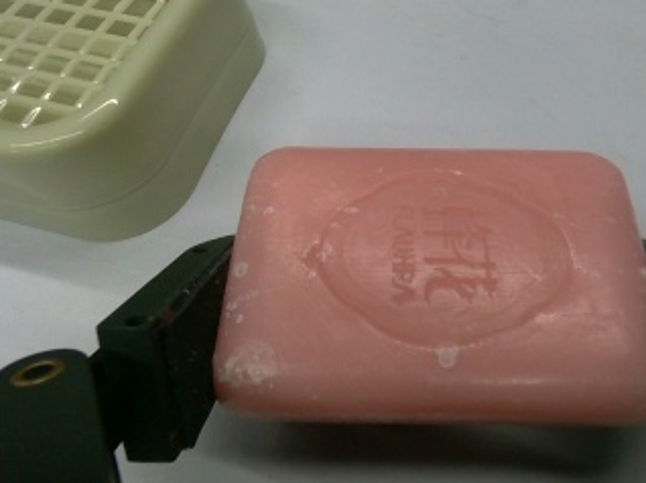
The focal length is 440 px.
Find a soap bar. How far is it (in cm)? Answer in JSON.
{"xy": [441, 285], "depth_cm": 6.9}
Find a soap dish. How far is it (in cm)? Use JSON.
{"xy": [90, 104], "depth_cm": 8.9}
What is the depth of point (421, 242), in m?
0.072
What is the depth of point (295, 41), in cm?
14.5
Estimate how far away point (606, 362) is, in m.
0.064
